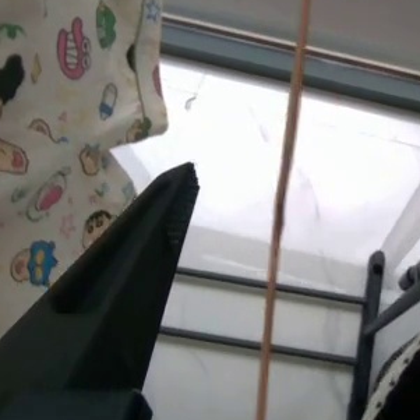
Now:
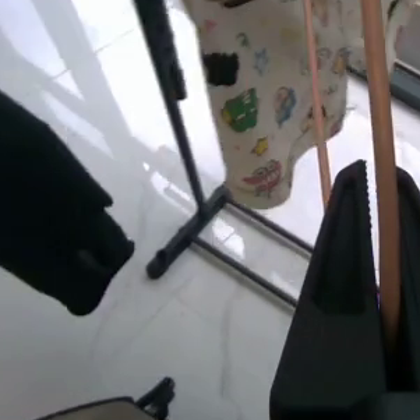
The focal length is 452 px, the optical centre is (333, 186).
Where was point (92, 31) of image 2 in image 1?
out of view
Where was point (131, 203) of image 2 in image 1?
out of view
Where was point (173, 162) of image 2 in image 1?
hidden
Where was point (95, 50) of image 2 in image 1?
out of view
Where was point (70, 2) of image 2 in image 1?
out of view
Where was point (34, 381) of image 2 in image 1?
out of view
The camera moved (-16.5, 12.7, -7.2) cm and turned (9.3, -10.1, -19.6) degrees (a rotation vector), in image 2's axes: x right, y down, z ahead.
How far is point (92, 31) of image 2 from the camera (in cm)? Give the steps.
Same point in image 1: out of view, so can't triangulate
Estimated depth ≈ 149.1 cm
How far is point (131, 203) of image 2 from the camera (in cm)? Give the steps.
Same point in image 1: out of view, so can't triangulate
Estimated depth ≈ 118.7 cm
